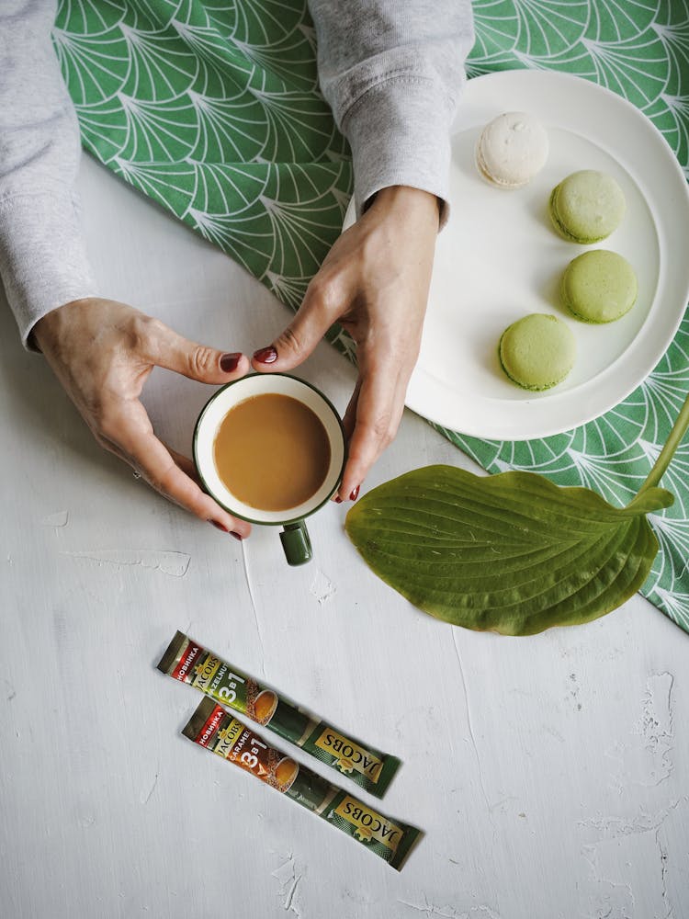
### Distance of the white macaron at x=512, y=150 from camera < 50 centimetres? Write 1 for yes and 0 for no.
0

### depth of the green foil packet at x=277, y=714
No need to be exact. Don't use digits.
sixty-six centimetres

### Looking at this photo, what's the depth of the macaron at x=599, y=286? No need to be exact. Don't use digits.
sixty-four centimetres

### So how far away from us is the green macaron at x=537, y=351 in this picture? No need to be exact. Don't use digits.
sixty-three centimetres

